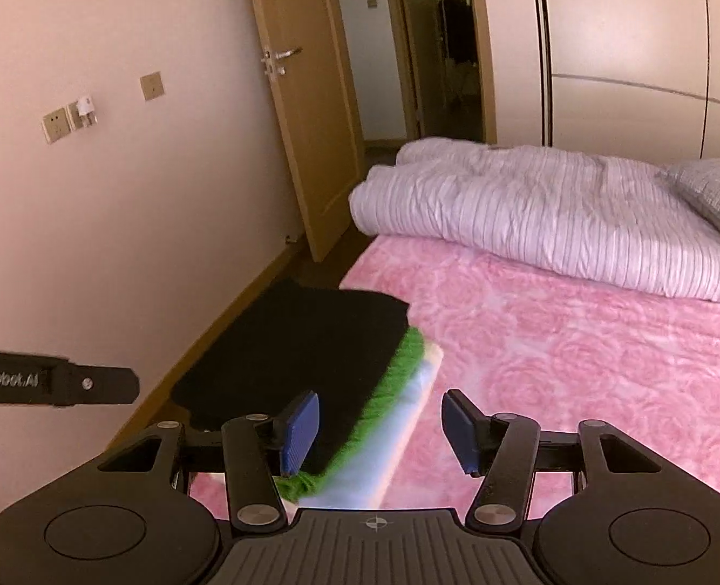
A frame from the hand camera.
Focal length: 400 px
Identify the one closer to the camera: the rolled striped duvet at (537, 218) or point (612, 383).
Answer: Point (612, 383)
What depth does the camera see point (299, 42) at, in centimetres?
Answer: Approximately 160.6 cm
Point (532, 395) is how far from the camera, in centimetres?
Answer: Approximately 57.4 cm
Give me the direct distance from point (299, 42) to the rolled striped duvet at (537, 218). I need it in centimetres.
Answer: Approximately 147.3 cm
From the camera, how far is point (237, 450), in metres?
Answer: Approximately 0.077 m
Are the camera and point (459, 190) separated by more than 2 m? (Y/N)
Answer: N
